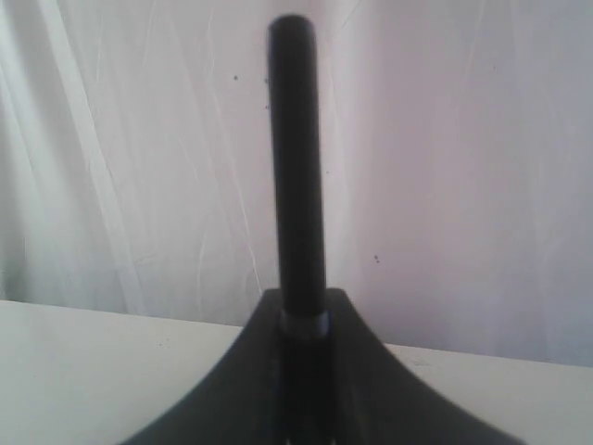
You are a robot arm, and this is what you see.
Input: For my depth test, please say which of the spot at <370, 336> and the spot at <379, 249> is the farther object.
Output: the spot at <379, 249>
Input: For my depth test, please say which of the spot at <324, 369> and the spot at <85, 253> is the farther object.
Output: the spot at <85, 253>
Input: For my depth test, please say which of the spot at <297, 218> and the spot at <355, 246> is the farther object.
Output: the spot at <355, 246>
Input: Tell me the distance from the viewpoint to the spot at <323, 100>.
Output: 696 millimeters
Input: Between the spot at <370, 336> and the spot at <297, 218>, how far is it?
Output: 28 millimeters
